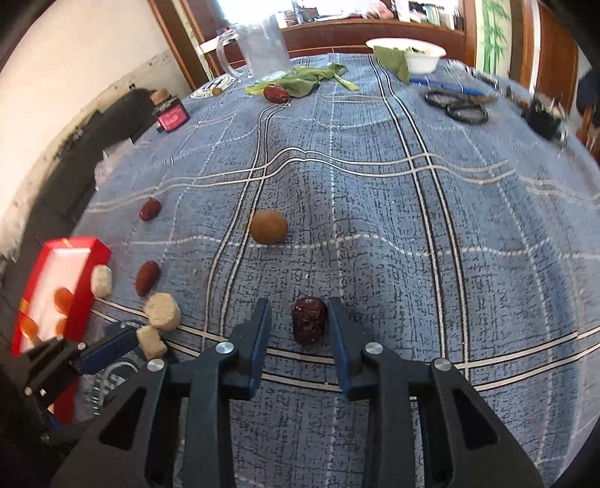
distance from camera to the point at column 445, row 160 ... 15.9 cm
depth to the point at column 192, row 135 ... 30.7 cm
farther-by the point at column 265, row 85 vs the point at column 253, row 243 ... 16.2 cm
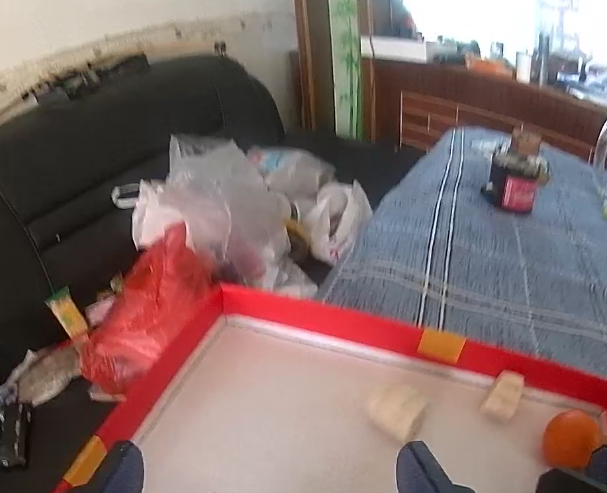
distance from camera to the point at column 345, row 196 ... 93.8 cm
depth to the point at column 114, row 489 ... 7.5 cm
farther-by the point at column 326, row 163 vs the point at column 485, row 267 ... 77.9 cm
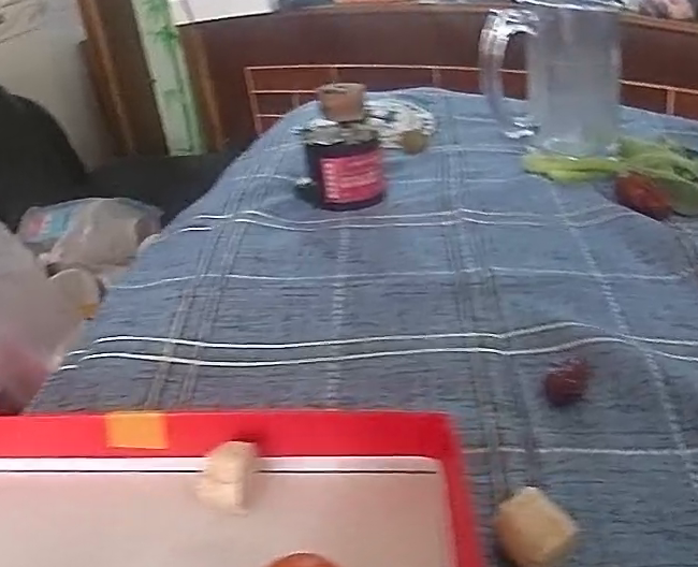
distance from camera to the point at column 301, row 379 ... 31.7 cm
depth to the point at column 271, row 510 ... 23.6 cm
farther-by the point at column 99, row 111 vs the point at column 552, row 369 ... 136.2 cm
